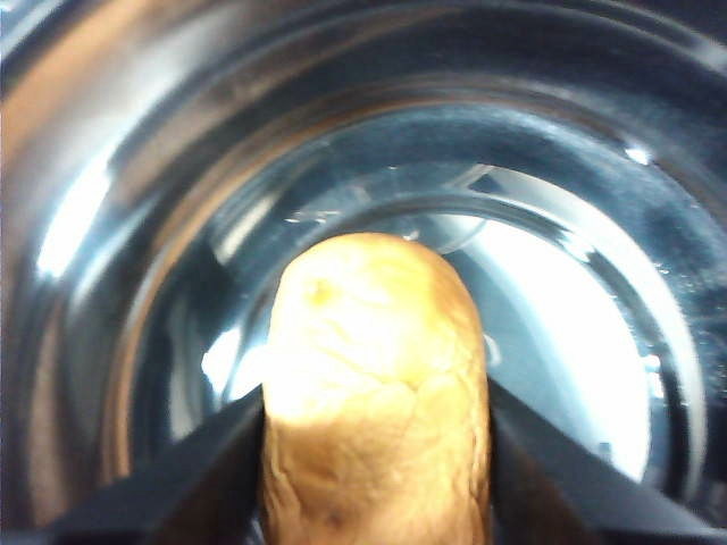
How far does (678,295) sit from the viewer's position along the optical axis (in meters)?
0.14

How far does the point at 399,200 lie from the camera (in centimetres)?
16.1

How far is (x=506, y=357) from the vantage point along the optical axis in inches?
6.32

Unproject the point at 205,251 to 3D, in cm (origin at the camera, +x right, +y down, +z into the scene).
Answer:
(-4.8, -0.6, 14.6)

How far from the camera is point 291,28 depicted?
11.0cm

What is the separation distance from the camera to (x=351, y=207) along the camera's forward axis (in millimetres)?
158

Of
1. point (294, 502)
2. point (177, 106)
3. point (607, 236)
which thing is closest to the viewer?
point (294, 502)

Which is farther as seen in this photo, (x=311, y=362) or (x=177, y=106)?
(x=177, y=106)

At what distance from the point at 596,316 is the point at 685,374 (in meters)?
0.03

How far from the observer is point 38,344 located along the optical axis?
4.59 inches

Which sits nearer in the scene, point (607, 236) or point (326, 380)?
point (326, 380)

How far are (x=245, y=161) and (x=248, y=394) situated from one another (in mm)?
61

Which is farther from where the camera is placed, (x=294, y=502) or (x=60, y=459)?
(x=60, y=459)

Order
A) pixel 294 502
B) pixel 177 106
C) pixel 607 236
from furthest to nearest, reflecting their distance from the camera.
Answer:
1. pixel 607 236
2. pixel 177 106
3. pixel 294 502

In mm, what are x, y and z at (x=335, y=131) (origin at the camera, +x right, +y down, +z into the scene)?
(-10, -38, 140)

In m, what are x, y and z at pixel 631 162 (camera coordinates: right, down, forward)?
(0.066, -0.028, 0.132)

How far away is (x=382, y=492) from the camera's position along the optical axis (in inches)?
3.52

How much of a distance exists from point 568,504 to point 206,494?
55 mm

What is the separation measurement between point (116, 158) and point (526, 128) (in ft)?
0.33

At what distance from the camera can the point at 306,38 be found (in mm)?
113

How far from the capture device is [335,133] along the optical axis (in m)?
0.14

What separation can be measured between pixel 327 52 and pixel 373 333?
0.07 metres

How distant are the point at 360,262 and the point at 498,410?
4.2 centimetres
